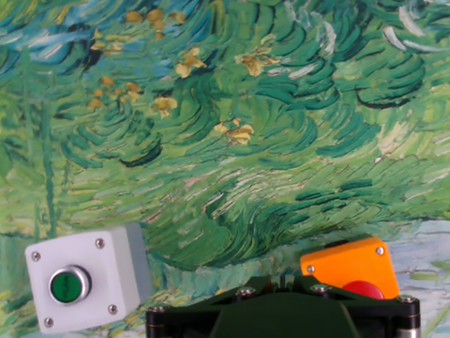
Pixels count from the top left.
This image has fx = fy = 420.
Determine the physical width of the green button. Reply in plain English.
The green button is approximately 3.0cm in width.
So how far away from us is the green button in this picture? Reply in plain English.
From where the picture was taken, the green button is about 32.9cm away.
